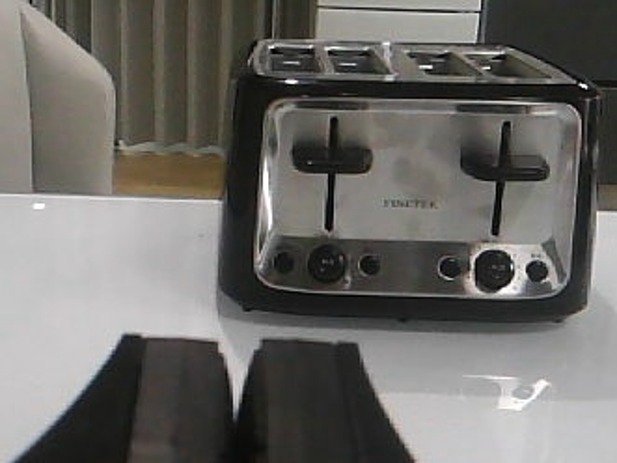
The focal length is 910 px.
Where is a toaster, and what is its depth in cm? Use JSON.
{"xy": [411, 178], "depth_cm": 62.1}
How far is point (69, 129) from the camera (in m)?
1.620
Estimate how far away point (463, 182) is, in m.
0.621
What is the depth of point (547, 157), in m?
0.617
